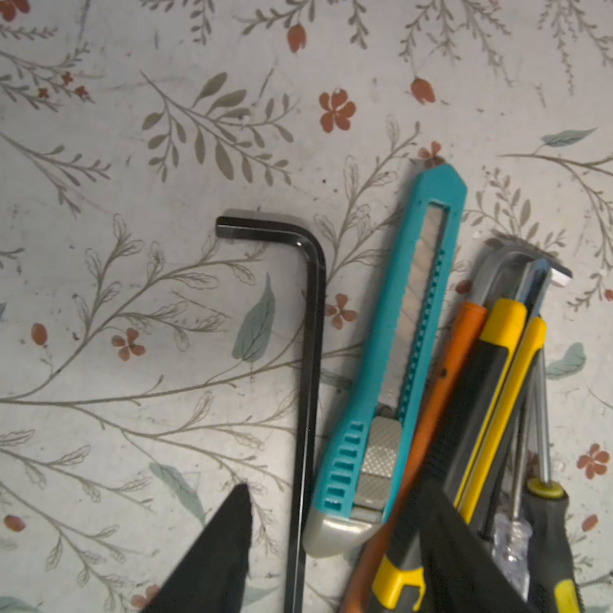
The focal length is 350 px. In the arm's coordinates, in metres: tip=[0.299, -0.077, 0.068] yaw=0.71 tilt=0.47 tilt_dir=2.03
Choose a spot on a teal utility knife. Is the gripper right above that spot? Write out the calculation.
Teal utility knife: at (358, 479)
Going straight down, the gripper lands at: (314, 431)
Gap right in the picture ≈ 0.017 m
Gap up in the picture ≈ -0.014 m
Picture right, in the arm's axes = (cos(yaw), sin(yaw)) = (cos(0.71), sin(0.71)) = (0.758, 0.652)
Picture up, in the arm's axes = (-sin(yaw), cos(yaw)) = (-0.652, 0.758)
Move = gap right * picture right + gap up * picture up = 0.017 * (0.758, 0.652) + (-0.014) * (-0.652, 0.758) = (0.022, 0.000) m
Goal = tip + move = (0.299, -0.077) + (0.022, 0.000) = (0.321, -0.077) m
Length of the move = sqrt(0.022^2 + 0.000^2) = 0.022 m
Lined up (within 0.02 m)? 0.022 >= 0.02, so no
